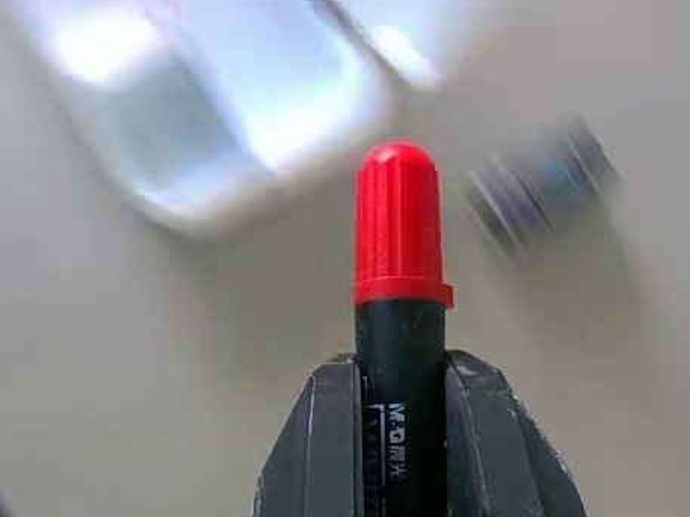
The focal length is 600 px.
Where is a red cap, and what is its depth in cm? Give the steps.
Location: (397, 189)
Edge pixels: (356, 224), (439, 225)
Apparent span = √((439 − 356)² + (225 − 224)²) = 83 px
Real span ≈ 1.8 cm
Depth = focal length × real span / apparent span = 600 × 1.8 / 83 = 13.0 cm
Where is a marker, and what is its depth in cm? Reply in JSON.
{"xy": [403, 298], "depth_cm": 11.7}
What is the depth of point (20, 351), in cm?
19.1
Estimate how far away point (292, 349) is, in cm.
19.6
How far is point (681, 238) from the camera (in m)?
0.209
